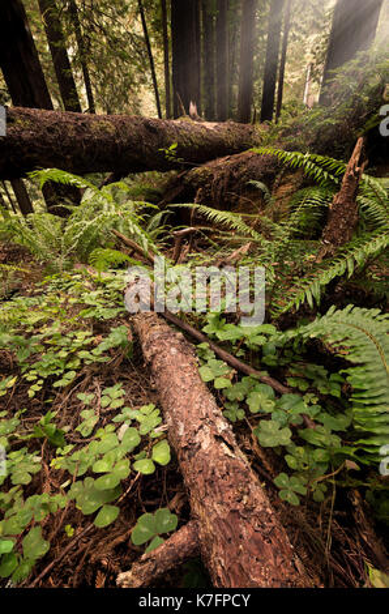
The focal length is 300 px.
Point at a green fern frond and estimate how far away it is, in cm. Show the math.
Position in the image: (226, 221)
Edge pixels: (171, 205), (268, 242)
Apparent size = sqrt((268 - 171)^2 + (242 - 205)^2) = 104 px
True size: about 61.7 cm
Distance from the camera = focal length * true size / apparent size = 300 * 61.7 / 104 = 178.0 cm
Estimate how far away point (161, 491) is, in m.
0.97
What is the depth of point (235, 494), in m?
0.78
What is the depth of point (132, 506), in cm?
93.5
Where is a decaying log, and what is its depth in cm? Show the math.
Position in the image: (217, 473)
Edge pixels: (146, 314), (266, 585)
Apparent size = sqrt((266 - 146)^2 + (585 - 314)^2) = 296 px
True size: about 79.0 cm
Distance from the camera = focal length * true size / apparent size = 300 * 79.0 / 296 = 80.1 cm
